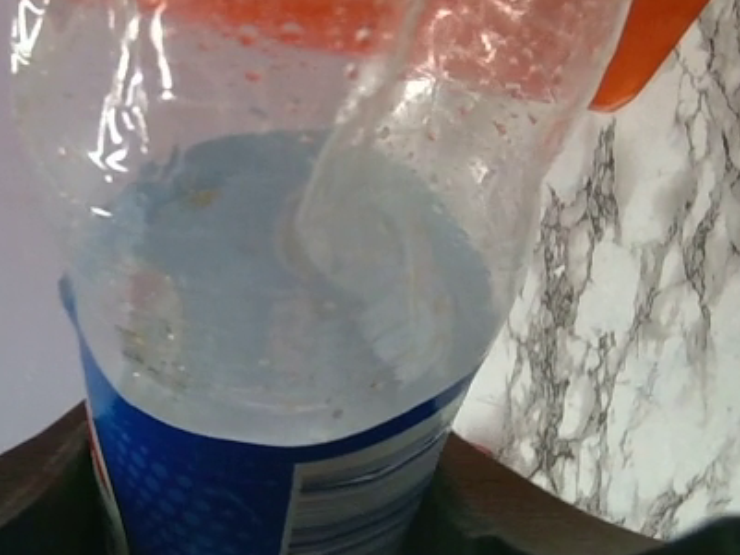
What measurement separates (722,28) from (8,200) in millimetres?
543

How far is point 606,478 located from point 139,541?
1.153 ft

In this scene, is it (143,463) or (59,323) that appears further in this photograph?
(59,323)

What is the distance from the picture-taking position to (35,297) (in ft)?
2.046

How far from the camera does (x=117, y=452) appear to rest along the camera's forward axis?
0.087 meters

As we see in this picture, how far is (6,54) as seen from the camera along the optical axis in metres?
0.596

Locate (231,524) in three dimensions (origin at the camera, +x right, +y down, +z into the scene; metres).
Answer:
(-0.017, 0.030, 0.085)

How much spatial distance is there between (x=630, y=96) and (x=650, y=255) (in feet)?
0.304

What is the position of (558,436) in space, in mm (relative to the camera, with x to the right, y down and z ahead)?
(109, 93, 435)

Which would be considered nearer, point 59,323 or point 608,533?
point 608,533

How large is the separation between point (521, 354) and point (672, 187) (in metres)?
0.139

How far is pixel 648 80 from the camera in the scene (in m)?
0.416

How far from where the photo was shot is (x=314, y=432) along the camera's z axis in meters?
0.080

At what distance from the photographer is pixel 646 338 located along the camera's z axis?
0.391 m

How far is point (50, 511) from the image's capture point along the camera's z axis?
0.086 meters

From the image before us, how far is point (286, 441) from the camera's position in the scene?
0.079 metres

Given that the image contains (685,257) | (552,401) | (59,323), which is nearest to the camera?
(685,257)

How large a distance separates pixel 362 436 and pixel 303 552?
0.020m

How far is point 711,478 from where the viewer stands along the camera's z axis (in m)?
0.347

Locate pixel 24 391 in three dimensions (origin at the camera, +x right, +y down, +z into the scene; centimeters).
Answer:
(-31.5, 10.4, 62.5)

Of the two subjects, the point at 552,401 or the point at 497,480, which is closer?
the point at 497,480

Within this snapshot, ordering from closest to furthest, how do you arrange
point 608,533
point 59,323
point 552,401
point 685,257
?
point 608,533, point 685,257, point 552,401, point 59,323
